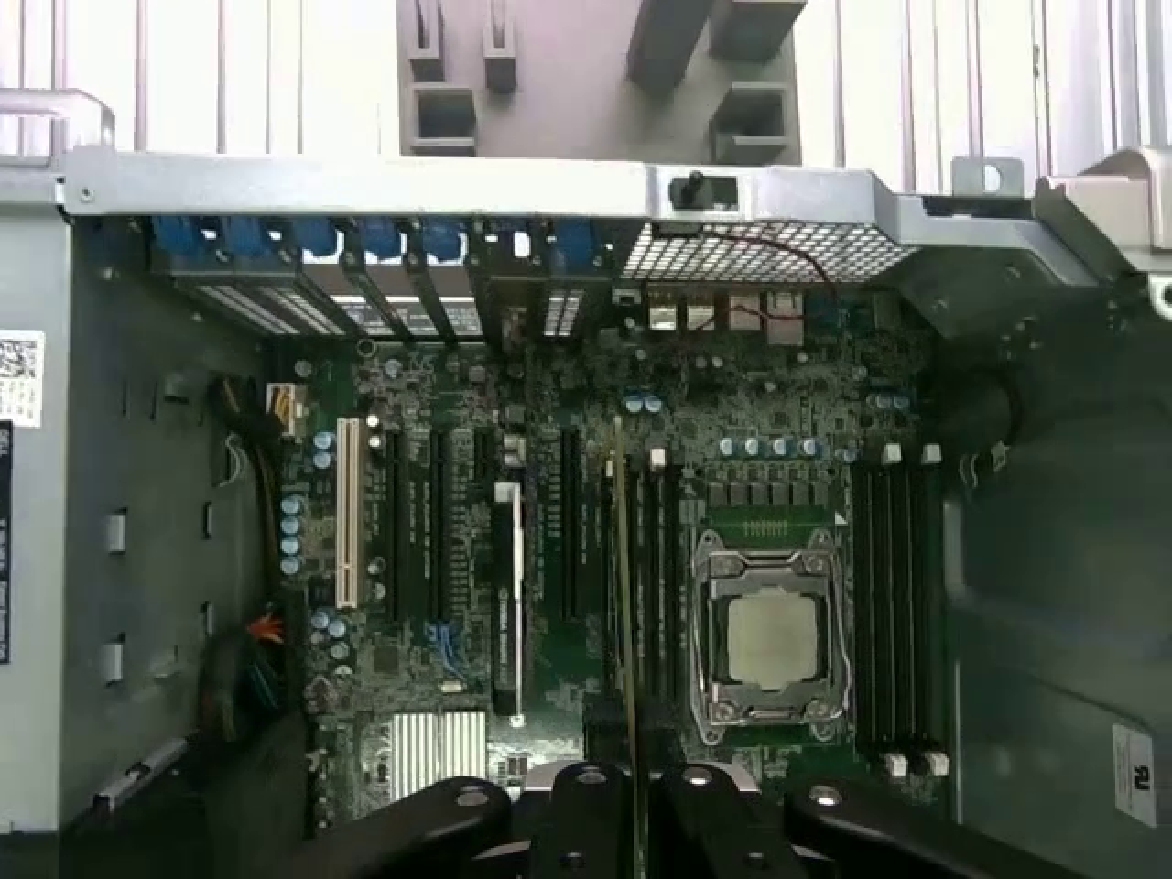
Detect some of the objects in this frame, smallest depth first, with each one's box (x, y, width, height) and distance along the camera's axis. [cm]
green motherboard: [269, 302, 678, 526], 34.4 cm
silver cpu processor: [689, 529, 161, 216], 34.5 cm

